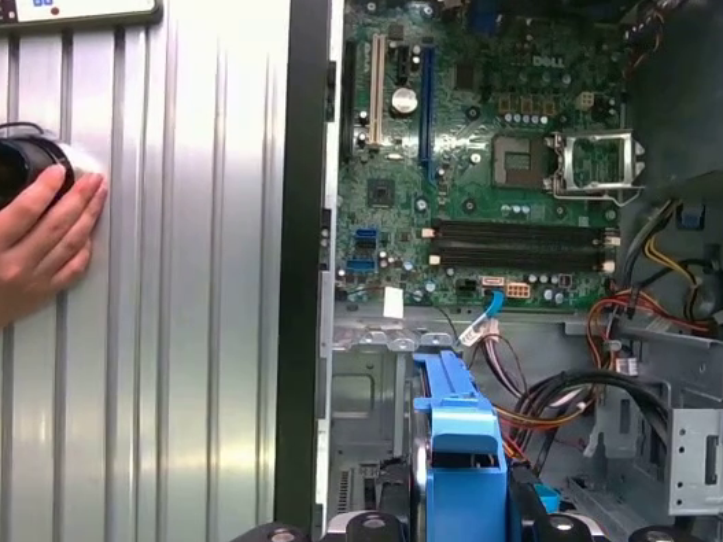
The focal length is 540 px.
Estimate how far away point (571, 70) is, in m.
0.458
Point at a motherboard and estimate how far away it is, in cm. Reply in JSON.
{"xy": [461, 103], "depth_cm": 45.1}
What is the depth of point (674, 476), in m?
0.311
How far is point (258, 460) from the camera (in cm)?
45.2
